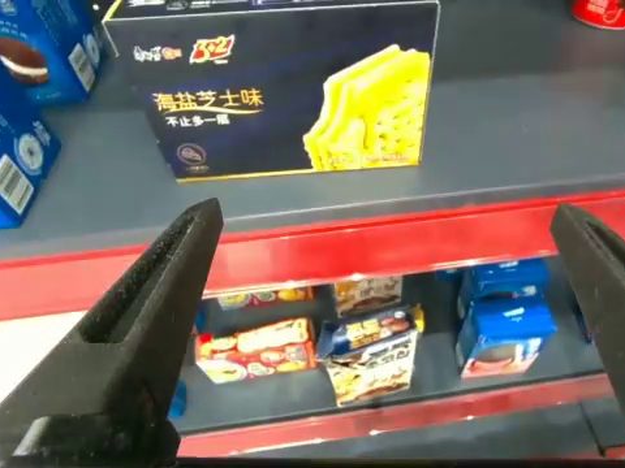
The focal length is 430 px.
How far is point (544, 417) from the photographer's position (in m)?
0.767

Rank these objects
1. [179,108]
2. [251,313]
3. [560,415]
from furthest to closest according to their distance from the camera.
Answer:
[560,415] > [251,313] > [179,108]

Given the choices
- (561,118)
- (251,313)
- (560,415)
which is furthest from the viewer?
(560,415)

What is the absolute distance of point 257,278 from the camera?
0.879 feet

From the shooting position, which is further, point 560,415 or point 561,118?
point 560,415

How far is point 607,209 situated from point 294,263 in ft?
0.666

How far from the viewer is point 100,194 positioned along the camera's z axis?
0.283 metres

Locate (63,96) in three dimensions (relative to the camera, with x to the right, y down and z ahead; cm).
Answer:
(-19.3, -10.7, 35.2)

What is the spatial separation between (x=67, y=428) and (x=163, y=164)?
248mm

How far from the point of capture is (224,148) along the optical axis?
258 mm

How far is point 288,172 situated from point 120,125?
144 millimetres

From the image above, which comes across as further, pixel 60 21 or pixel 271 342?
pixel 271 342

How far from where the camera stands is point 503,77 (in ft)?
1.075

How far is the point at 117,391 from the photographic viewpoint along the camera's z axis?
7.3 cm

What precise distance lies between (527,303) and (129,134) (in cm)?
45.1

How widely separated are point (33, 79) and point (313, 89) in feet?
0.804

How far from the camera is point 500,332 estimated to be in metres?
0.474

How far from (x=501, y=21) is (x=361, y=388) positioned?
42.6 cm

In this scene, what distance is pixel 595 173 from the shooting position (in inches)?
10.05

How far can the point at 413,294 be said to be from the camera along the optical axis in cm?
63.8

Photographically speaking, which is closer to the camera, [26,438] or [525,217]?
[26,438]

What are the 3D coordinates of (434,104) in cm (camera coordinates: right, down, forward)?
(9.0, -9.6, 31.0)

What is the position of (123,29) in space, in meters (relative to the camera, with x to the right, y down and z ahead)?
(-0.087, -0.095, 0.206)
